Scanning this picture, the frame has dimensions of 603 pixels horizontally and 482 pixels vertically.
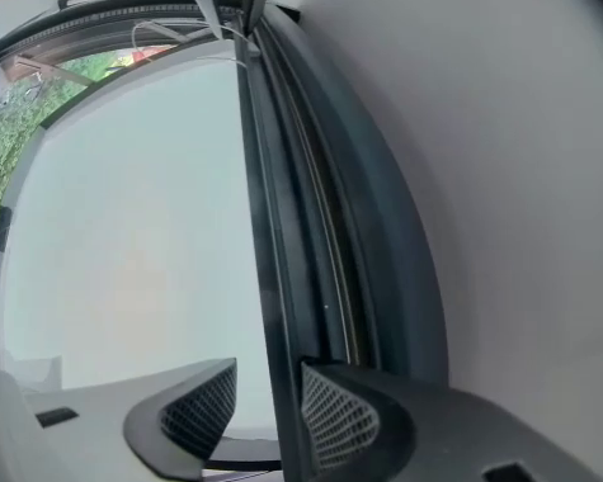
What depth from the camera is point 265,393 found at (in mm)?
170

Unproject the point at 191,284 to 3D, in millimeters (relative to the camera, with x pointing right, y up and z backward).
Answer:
(-134, -52, -205)

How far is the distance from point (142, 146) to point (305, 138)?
0.33 meters

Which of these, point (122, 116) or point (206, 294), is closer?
point (206, 294)

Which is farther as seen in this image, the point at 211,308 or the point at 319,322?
the point at 211,308

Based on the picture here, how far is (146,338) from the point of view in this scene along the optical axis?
0.574ft

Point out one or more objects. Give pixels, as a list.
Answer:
- bar (260, 198)

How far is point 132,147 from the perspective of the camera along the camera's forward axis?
0.848 ft

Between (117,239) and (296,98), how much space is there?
0.29m

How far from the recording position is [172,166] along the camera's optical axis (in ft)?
0.83

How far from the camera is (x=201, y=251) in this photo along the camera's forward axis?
0.22m

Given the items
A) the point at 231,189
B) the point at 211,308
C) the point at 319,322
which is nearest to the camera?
the point at 319,322

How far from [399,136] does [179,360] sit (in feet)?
1.24

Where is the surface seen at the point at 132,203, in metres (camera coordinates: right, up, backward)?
(-0.253, 0.066, -0.226)

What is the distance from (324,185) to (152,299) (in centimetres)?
23.9

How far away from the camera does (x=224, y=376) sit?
71 millimetres

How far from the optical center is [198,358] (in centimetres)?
17.9

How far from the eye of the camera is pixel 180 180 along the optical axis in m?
0.25
